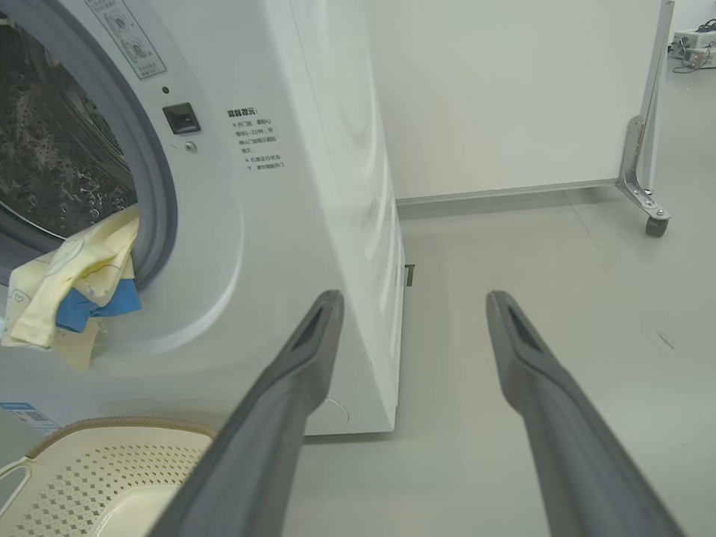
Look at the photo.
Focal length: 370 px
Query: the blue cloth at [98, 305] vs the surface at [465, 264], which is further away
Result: the surface at [465, 264]
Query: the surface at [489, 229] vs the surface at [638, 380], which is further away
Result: the surface at [489, 229]
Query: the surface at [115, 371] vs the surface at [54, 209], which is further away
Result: the surface at [54, 209]
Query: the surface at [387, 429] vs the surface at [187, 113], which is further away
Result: the surface at [387, 429]
